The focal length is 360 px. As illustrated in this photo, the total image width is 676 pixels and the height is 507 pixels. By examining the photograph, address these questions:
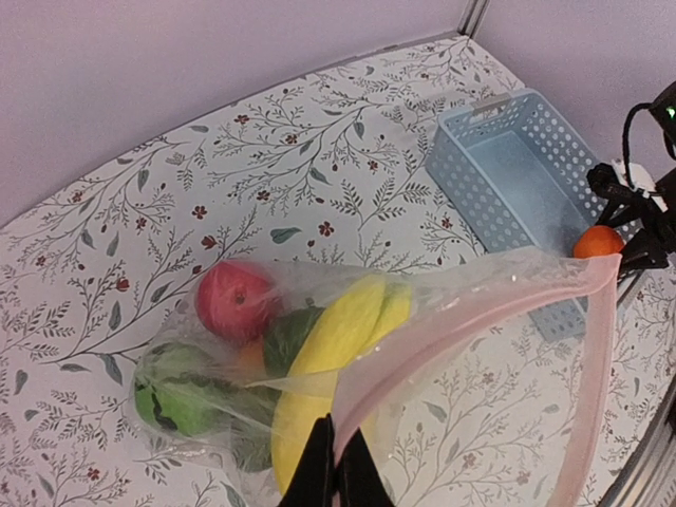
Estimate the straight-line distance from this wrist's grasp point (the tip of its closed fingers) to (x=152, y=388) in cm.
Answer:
19.9

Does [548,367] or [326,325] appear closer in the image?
[326,325]

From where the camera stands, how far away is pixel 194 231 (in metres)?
0.37

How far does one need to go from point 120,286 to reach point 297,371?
9.61 inches

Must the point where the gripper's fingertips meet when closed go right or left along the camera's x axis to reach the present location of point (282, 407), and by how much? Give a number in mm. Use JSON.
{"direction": "left", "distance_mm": 31}

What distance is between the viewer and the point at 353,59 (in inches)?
20.74

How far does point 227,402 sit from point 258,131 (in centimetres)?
32.8

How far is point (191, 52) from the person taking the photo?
1.193 ft

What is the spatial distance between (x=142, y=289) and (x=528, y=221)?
0.47 meters

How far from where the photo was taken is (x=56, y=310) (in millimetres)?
313

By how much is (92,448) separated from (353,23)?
0.64 metres

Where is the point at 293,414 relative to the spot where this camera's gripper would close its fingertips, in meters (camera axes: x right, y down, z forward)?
(-0.024, 0.044, 0.099)

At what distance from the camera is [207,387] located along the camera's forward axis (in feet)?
0.79

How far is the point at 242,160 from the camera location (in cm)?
41.5

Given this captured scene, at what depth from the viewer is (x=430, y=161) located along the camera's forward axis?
1.375 feet

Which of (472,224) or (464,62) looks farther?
(464,62)

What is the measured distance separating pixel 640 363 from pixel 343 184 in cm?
48.2

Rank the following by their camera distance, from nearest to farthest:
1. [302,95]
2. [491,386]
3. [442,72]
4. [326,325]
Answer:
[326,325] < [491,386] < [302,95] < [442,72]

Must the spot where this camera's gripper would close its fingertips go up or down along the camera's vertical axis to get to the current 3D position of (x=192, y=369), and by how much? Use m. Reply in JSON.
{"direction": "down", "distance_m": 0.040}

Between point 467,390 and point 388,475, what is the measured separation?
0.12 m

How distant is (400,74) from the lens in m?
0.52

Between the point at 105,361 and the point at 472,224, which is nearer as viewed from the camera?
the point at 105,361

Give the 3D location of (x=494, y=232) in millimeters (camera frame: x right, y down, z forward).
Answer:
(176, -18, 369)

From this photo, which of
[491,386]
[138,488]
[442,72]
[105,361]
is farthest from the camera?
[442,72]

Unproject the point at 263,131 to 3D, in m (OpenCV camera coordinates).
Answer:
(-0.090, -0.150, 0.437)

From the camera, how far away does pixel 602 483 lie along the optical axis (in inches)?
11.40

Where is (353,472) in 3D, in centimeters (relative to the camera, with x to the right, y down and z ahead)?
(0.4, 4.7, 6.6)
